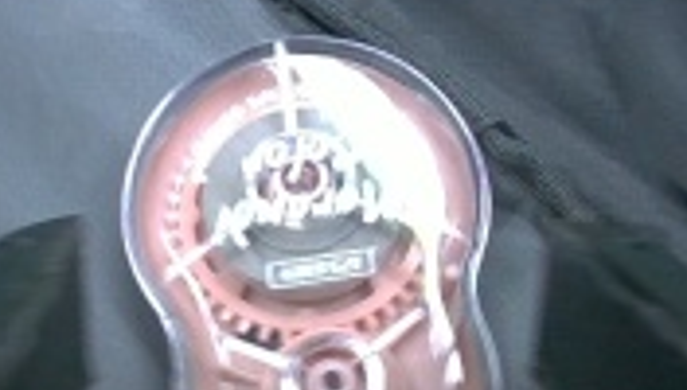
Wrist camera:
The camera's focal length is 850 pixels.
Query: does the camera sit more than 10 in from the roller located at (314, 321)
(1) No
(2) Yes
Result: 1
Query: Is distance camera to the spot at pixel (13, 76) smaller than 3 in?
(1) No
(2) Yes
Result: 1
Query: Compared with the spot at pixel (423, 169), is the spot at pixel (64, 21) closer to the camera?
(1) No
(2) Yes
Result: 1
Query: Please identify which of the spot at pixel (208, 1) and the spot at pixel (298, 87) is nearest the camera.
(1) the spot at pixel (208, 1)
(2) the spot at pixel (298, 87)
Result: 2
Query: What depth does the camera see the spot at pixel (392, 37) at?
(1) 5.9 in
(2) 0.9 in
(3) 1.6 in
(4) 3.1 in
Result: 1
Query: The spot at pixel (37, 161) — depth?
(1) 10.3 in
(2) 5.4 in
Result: 2
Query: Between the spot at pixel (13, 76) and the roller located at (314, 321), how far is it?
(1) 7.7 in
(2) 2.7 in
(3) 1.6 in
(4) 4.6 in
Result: 2
